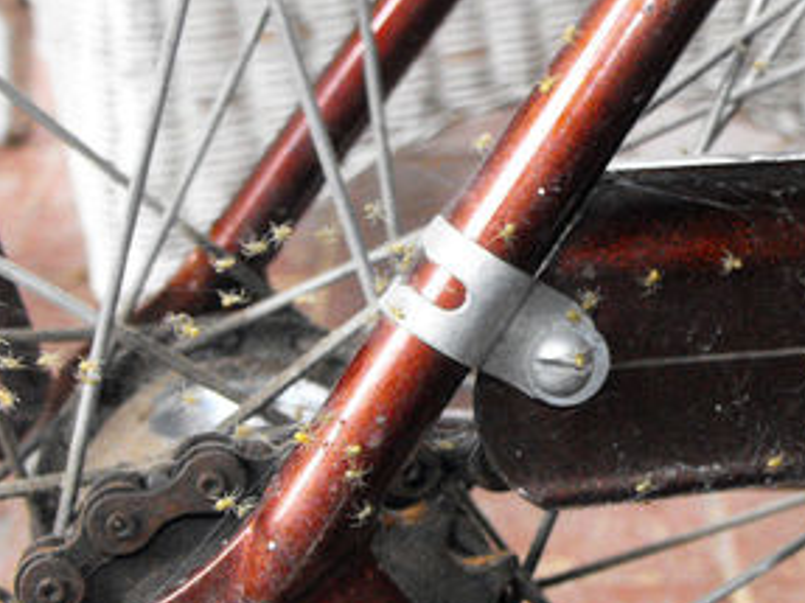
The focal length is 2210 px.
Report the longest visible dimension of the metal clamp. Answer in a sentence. I'd guess 4.0 cm.
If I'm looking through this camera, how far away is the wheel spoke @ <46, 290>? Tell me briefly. 40.0 cm or so.
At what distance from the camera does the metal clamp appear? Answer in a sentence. That's 38.2 cm.
